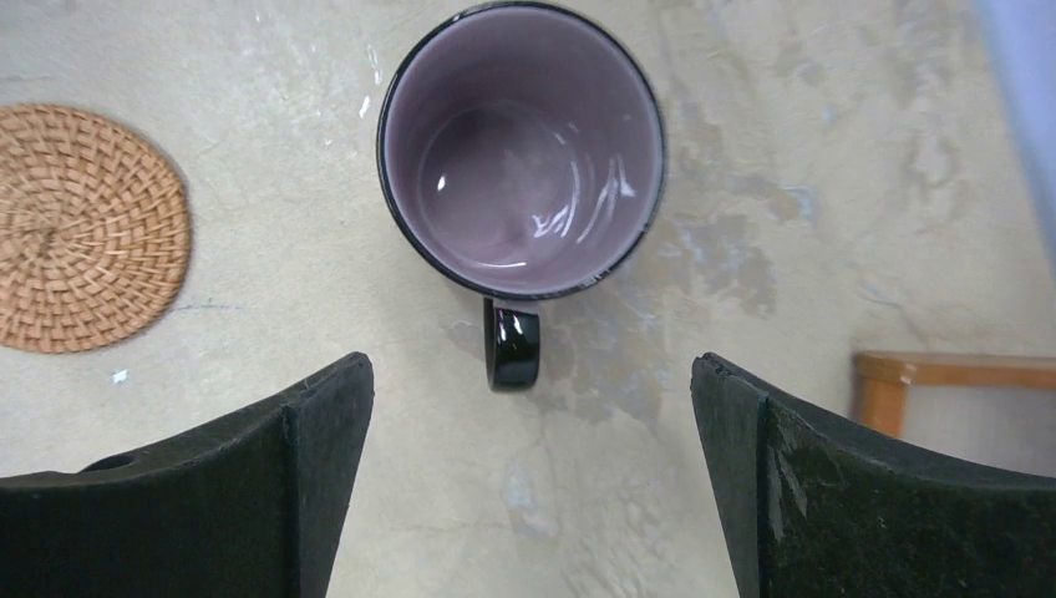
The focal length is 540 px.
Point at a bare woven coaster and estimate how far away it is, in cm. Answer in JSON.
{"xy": [94, 202], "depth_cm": 21.6}
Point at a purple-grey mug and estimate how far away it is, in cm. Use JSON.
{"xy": [522, 127], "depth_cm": 24.4}
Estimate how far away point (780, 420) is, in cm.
9.6
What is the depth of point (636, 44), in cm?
26.1
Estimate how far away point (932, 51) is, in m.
0.294
